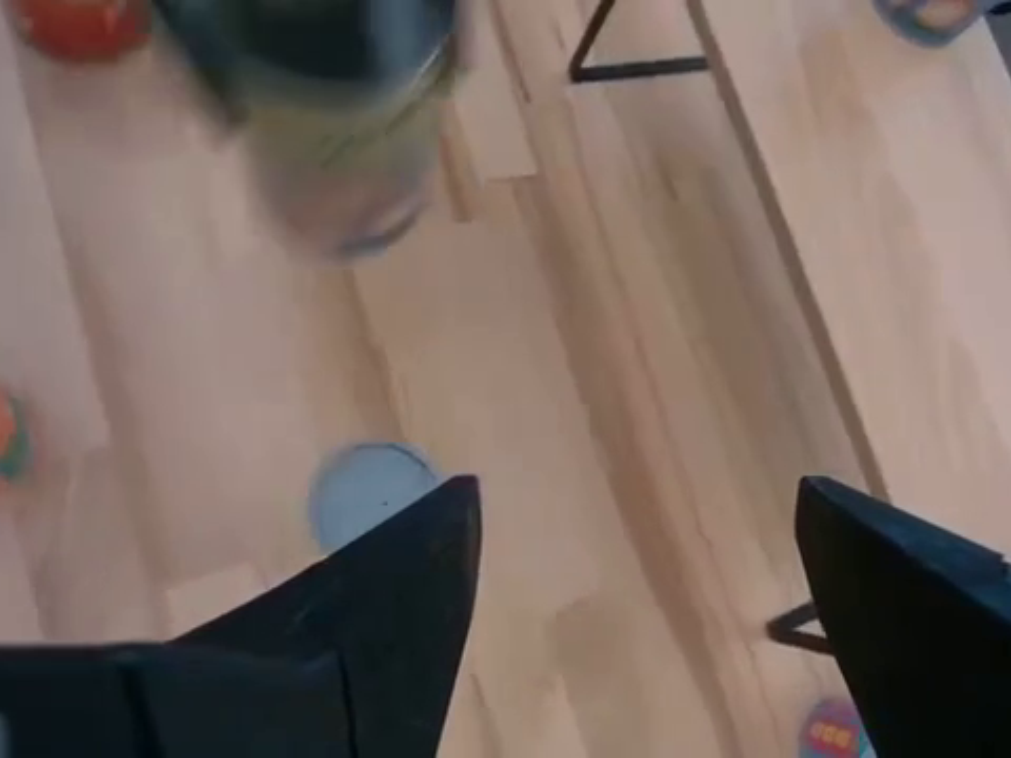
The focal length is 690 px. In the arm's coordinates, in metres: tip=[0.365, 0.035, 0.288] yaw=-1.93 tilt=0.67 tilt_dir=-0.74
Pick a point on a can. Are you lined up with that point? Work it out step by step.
Can: pixel (371, 495)
Where the gripper would land if lowered straight down: (453, 543)
Gap right in the image ~ -0.046 m
Gap up in the image ~ 0.021 m
Image right, in the arm's axes = (cos(yaw), sin(yaw)) = (cos(-1.93), sin(-1.93)) = (-0.352, -0.936)
Image up, in the arm's axes = (-sin(yaw), cos(yaw)) = (0.936, -0.352)
Move = gap right * image right + gap up * image up = -0.046 * (-0.352, -0.936) + 0.021 * (0.936, -0.352) = (0.036, 0.036) m
Goal = tip + move = (0.365, 0.035) + (0.036, 0.036) = (0.401, 0.071) m
Length of the move = sqrt(0.036**2 + 0.036**2) = 0.051 m
Lined up (within 0.02 m)? 0.051 >= 0.02, so no
